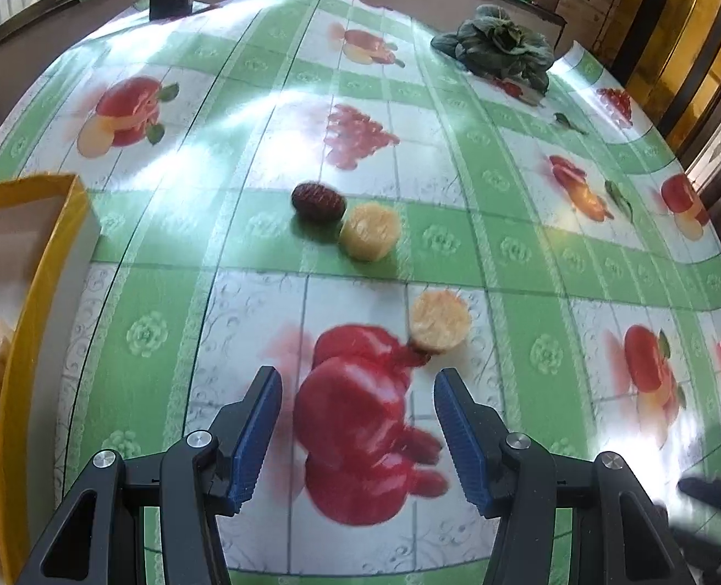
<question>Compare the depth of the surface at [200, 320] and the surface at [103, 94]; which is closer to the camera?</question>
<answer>surface at [200, 320]</answer>
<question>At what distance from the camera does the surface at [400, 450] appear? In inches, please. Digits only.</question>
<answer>5.0</answer>
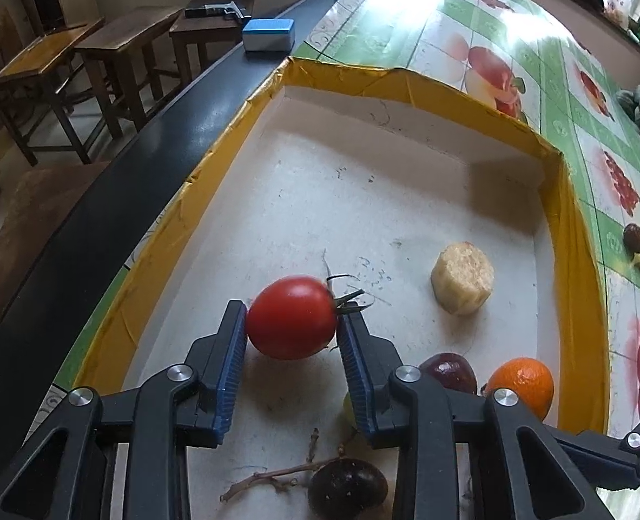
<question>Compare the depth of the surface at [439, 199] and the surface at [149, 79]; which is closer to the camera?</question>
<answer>surface at [439, 199]</answer>
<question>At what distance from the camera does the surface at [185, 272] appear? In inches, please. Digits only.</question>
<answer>5.2</answer>
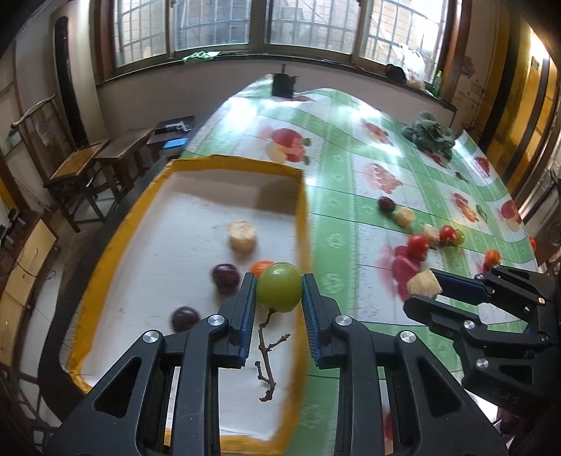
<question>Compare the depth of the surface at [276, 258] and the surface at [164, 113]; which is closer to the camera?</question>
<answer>surface at [276, 258]</answer>
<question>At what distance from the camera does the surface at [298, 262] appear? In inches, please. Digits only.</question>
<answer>8.8</answer>
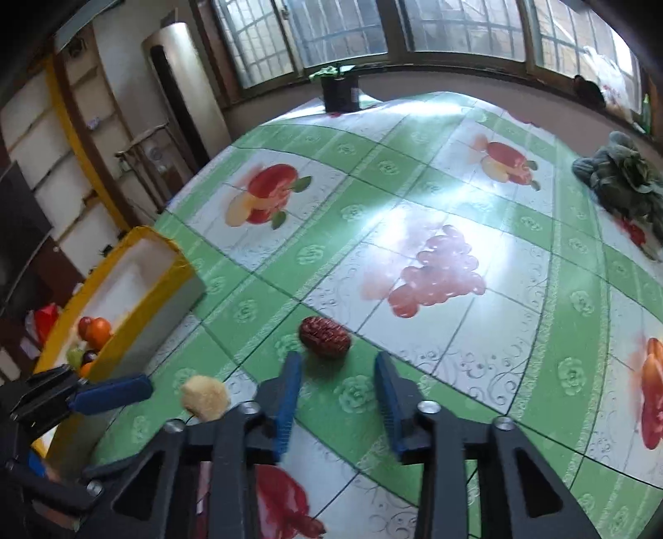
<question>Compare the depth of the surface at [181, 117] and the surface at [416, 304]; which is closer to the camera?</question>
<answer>surface at [416, 304]</answer>
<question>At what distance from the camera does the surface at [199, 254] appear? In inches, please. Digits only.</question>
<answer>9.2</answer>
